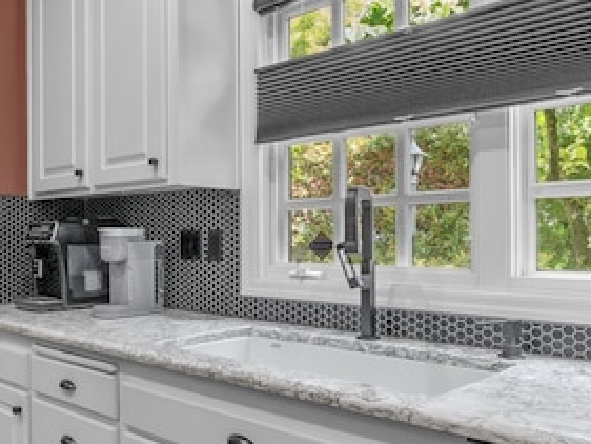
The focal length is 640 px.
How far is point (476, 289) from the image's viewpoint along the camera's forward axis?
188 cm

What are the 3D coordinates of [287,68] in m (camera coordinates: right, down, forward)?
(-0.04, -0.50, 2.19)

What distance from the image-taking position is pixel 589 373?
1.55m

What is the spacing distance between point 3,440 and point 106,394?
2.32ft

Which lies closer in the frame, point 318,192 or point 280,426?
point 280,426

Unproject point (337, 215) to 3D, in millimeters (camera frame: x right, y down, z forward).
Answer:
(123, -19, 2248)

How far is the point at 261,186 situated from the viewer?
233cm

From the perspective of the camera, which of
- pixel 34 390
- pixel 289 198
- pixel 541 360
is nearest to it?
pixel 541 360

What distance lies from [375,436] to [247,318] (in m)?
1.09

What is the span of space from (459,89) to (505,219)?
1.19ft

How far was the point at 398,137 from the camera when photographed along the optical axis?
2.15m

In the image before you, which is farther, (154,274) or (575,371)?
(154,274)

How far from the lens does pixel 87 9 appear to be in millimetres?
2365

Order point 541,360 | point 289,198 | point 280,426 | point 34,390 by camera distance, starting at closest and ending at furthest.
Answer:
point 280,426, point 541,360, point 34,390, point 289,198

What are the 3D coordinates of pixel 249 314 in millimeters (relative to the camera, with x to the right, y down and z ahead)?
(-174, 332, 2309)

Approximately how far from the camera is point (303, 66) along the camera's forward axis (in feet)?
7.04

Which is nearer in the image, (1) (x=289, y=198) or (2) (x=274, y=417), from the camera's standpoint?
(2) (x=274, y=417)

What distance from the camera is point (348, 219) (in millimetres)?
1880

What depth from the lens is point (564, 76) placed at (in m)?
1.70

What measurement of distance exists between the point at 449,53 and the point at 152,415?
1.23 metres

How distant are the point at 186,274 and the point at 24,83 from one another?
1.13 metres

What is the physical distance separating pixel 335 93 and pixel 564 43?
63cm

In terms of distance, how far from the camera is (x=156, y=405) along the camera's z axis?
162 centimetres
